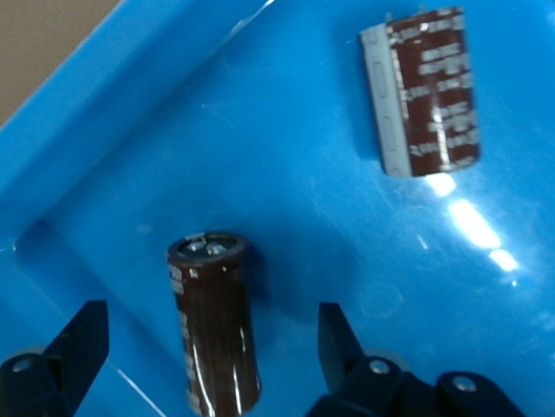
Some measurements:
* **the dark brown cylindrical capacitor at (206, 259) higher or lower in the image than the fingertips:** higher
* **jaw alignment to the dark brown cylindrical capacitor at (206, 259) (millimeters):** 0 left, then 37 up
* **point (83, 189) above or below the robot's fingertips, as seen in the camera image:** above
